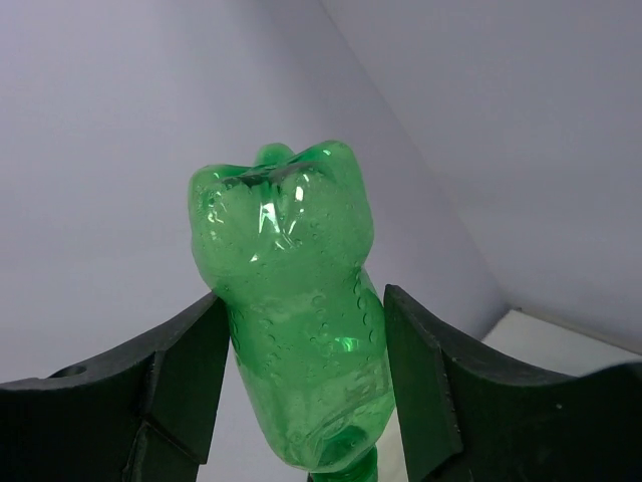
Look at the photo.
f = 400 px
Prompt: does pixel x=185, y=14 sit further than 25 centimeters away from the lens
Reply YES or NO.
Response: YES.

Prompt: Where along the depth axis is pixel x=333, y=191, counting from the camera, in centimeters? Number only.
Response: 13.4

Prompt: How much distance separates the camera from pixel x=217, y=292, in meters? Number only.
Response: 0.142

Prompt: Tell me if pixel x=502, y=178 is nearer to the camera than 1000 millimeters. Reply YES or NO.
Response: YES.

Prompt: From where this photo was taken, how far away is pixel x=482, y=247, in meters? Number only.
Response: 0.664

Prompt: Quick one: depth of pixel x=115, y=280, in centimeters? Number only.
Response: 49.4

